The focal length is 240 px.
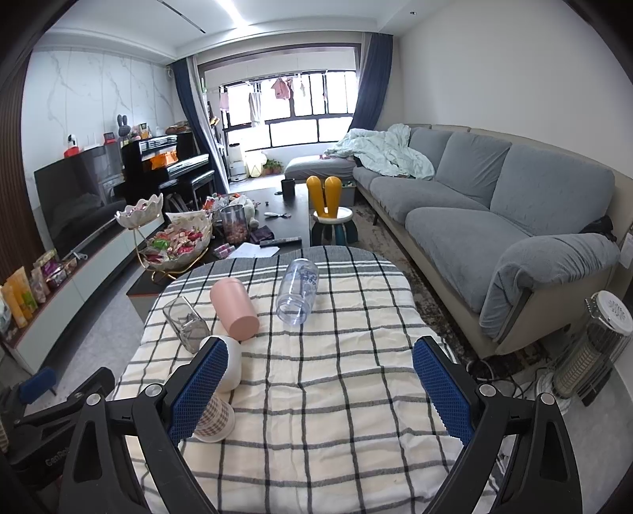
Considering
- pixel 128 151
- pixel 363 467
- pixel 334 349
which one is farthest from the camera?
pixel 128 151

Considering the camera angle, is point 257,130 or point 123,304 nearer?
point 123,304

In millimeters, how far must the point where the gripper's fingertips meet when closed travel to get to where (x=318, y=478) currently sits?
217

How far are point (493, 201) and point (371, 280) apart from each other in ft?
3.988

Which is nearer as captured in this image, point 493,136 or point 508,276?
point 508,276

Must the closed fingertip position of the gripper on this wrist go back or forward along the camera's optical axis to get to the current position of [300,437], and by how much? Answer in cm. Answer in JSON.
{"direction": "forward", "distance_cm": 12.8}

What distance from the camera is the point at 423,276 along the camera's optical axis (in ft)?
4.429

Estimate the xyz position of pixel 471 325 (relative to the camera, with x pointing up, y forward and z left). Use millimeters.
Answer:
(-182, 707, -518)

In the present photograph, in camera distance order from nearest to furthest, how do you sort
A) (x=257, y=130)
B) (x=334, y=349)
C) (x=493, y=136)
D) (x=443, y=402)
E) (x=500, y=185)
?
1. (x=443, y=402)
2. (x=334, y=349)
3. (x=500, y=185)
4. (x=493, y=136)
5. (x=257, y=130)

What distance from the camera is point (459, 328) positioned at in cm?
97.6

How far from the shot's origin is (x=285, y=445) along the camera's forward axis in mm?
247

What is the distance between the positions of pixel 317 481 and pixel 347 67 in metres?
4.851

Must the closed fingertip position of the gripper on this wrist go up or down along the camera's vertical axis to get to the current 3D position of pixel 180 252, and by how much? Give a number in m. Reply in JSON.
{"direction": "up", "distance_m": 0.105}

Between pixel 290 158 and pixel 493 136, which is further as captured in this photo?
pixel 290 158

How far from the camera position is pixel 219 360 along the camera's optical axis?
100 mm

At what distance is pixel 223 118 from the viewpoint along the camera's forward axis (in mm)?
3692

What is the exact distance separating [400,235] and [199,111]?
3234 mm

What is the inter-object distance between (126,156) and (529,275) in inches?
118.91

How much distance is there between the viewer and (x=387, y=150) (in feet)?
6.707

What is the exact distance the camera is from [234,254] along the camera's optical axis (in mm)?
843

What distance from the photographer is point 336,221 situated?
1.498m

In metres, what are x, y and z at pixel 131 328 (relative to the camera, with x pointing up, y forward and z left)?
(-0.333, 1.099, 1.118)

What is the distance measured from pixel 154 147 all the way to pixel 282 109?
276.9 centimetres

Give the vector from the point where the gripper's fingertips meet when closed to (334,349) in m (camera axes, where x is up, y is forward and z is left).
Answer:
(-0.088, 0.251, -0.021)

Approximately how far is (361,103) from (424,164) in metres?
1.677

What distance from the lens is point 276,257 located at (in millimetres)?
633

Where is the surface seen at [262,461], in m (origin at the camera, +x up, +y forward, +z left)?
(-0.232, 0.226, 0.070)
